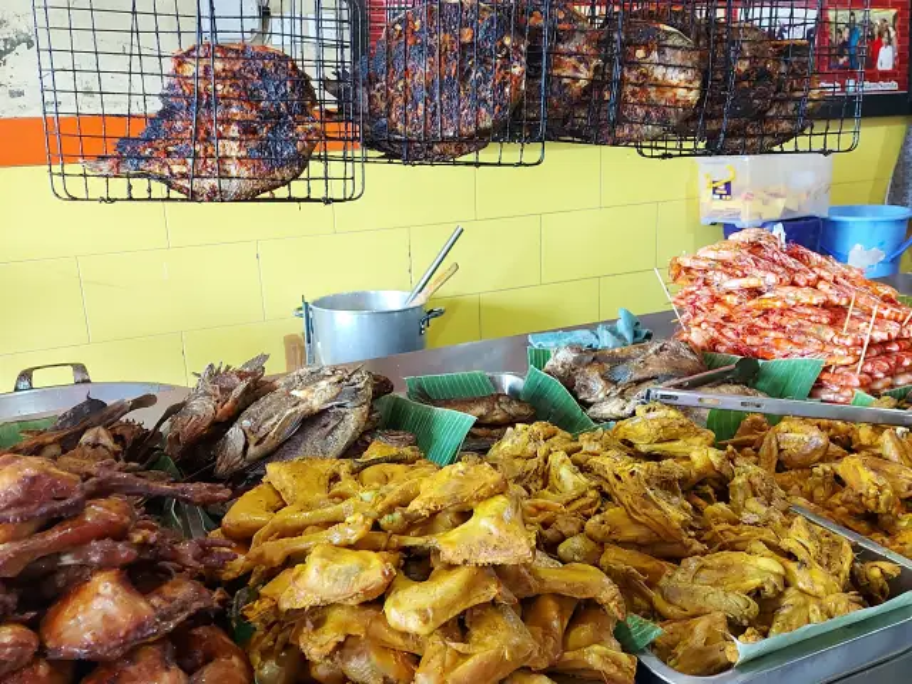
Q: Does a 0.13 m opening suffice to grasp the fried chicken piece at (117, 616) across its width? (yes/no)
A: Yes
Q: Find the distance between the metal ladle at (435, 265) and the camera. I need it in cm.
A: 215.8 cm
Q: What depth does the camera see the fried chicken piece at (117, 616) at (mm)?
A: 1103 mm
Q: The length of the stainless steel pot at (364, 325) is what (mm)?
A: 232 mm
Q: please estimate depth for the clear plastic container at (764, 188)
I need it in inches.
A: 105.7 in
